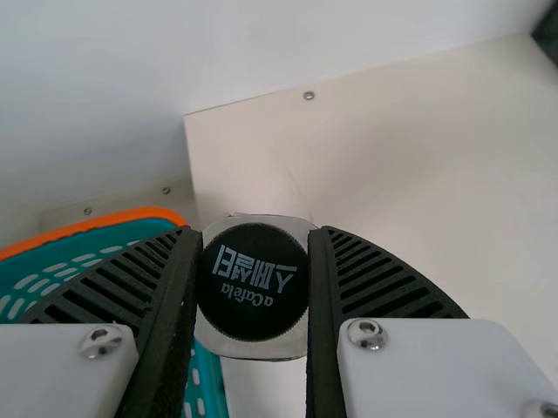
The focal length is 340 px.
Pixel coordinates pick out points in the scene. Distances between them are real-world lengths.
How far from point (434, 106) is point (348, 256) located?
397 millimetres

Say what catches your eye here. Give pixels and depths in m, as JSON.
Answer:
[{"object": "cap", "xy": [253, 283], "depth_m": 0.111}]

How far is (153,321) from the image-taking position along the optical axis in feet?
0.258

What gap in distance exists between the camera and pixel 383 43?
1.406 ft

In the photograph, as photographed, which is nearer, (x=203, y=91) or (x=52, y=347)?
(x=52, y=347)

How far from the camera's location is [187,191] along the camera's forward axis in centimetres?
58.2

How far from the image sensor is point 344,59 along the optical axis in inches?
17.21

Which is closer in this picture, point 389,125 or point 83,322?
point 83,322

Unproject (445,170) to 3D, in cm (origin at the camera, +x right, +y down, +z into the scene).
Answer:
(19.6, -3.9, 39.6)

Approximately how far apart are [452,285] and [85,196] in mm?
559

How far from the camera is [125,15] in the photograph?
0.327 metres

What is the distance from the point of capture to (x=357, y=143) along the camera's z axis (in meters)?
0.421

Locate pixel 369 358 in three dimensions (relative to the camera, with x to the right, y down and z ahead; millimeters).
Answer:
(17, 29, 63)

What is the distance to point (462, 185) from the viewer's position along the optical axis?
387 millimetres

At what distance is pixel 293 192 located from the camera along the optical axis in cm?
40.4

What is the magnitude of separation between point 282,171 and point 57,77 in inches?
10.63

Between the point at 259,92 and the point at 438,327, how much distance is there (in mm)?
428
